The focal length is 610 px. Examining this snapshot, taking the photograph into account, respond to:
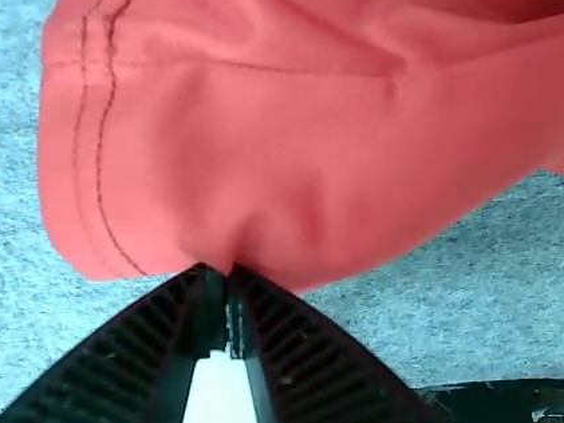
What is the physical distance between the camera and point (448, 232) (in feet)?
0.71

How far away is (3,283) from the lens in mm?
232

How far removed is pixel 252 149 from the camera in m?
0.16

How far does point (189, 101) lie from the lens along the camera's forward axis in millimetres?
150

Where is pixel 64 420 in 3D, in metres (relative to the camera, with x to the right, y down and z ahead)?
(-0.031, 0.029, 0.086)

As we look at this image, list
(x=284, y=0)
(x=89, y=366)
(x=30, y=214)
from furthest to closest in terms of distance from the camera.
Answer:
(x=30, y=214)
(x=284, y=0)
(x=89, y=366)

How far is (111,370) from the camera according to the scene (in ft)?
0.32

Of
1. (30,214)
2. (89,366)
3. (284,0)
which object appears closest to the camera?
(89,366)

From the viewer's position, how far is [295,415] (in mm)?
89

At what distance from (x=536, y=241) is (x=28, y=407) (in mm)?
184

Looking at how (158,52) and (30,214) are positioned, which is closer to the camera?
(158,52)

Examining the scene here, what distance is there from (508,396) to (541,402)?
19 mm

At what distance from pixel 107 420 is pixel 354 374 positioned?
38 millimetres

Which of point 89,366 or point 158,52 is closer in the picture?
point 89,366

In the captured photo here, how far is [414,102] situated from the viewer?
15.4 cm

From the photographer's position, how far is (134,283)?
0.23 metres

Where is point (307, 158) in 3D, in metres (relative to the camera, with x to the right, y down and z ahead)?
(0.007, -0.014, 0.162)

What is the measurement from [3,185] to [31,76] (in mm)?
47

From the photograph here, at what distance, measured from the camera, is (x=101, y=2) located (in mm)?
136

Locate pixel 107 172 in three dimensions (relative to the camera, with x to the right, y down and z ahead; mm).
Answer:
(-45, -10, 156)

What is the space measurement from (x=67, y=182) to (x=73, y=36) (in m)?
0.04

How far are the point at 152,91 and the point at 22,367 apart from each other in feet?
0.62

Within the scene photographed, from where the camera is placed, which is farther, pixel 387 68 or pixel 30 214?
pixel 30 214
